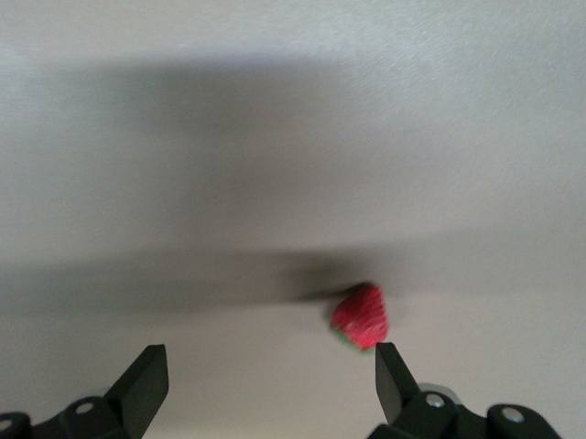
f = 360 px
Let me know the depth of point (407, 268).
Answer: 0.202m
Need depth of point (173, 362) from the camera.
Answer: 0.232m
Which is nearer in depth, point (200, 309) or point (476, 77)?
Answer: Point (476, 77)
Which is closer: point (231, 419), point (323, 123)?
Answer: Point (323, 123)
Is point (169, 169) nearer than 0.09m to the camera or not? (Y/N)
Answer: N
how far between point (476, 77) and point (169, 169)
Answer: 0.154m
